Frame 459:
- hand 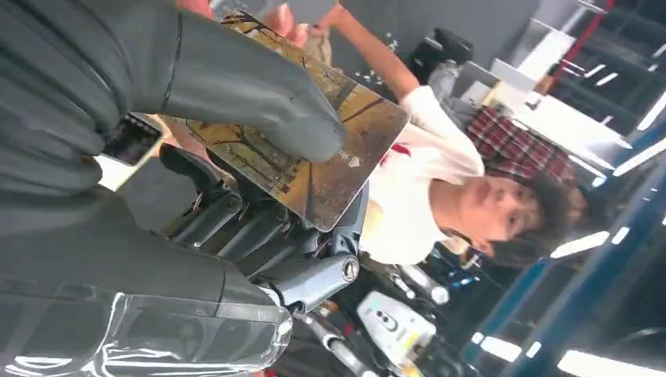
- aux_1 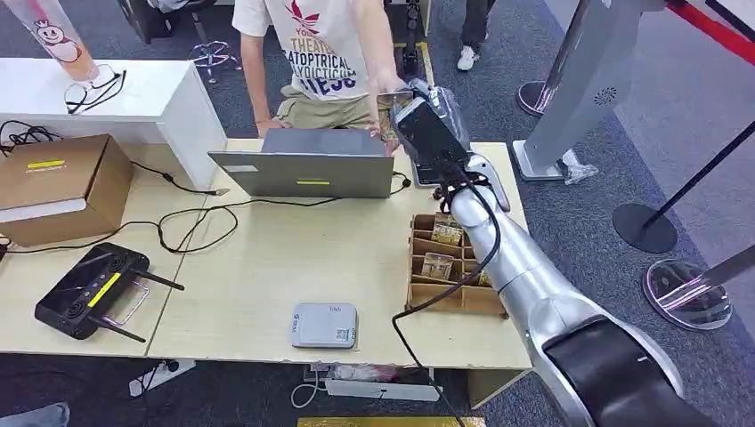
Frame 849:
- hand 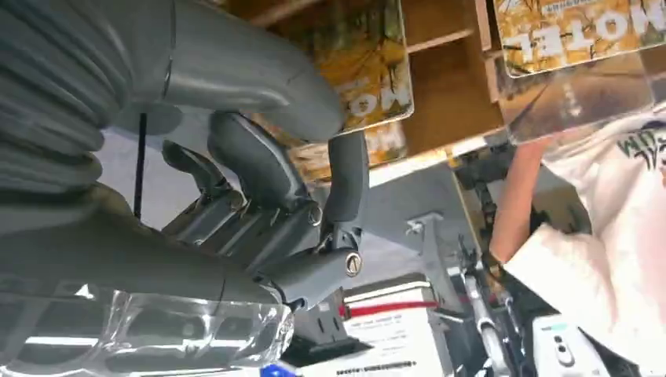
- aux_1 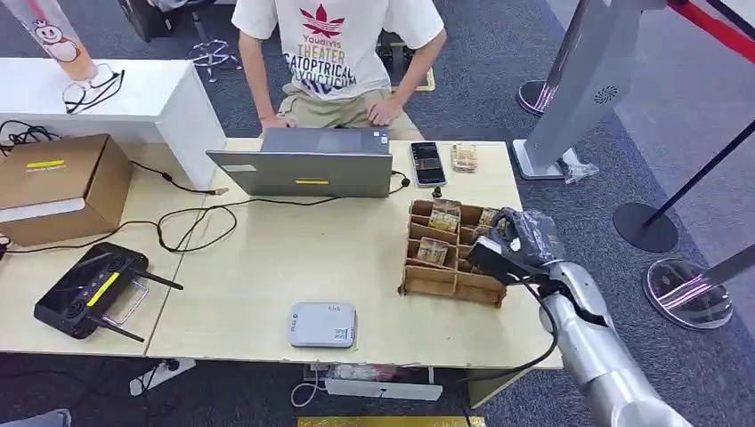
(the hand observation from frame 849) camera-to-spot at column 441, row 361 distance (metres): 5.6
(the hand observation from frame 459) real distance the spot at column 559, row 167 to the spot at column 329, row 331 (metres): 1.7
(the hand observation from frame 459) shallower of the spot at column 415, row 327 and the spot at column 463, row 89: spot at column 415, row 327
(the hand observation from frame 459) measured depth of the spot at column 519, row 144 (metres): 2.1
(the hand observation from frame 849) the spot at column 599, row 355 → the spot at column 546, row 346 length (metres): 0.2
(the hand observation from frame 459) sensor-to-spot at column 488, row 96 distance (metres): 2.6
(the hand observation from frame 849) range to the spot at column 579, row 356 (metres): 1.5
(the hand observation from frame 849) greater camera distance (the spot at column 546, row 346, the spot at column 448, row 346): spot at column 448, row 346
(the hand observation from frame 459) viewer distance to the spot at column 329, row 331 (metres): 1.9
